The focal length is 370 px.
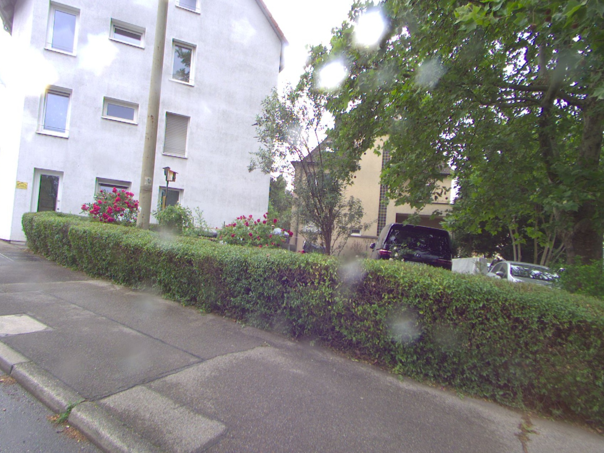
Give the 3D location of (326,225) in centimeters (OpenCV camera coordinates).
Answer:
(45, -2, 710)

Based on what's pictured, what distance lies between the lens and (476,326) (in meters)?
3.69

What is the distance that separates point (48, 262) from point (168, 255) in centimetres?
485

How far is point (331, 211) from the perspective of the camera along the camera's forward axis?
262 inches

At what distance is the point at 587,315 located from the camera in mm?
3149

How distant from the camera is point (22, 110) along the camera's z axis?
11822 mm

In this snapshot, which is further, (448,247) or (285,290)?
(448,247)

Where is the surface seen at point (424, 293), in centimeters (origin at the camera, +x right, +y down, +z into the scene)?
(124, 66, 385)

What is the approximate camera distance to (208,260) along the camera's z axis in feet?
18.3

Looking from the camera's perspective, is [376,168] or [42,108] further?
[376,168]

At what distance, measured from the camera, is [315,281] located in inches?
177

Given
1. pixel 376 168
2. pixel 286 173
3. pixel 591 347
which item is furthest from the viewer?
pixel 376 168

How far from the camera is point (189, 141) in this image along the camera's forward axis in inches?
556

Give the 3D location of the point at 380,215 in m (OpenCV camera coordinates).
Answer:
(5.52, -0.74, 26.76)

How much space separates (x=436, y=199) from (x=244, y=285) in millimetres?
4241

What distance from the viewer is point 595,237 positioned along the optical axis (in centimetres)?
790

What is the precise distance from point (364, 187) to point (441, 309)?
23.6 m

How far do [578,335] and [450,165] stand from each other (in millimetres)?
5548

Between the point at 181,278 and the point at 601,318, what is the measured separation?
512 centimetres

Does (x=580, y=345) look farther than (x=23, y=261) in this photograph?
No

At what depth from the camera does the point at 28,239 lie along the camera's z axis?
10206 millimetres

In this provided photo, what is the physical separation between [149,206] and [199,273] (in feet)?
9.87

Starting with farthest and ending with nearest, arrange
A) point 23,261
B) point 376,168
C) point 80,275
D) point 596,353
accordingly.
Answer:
point 376,168
point 23,261
point 80,275
point 596,353
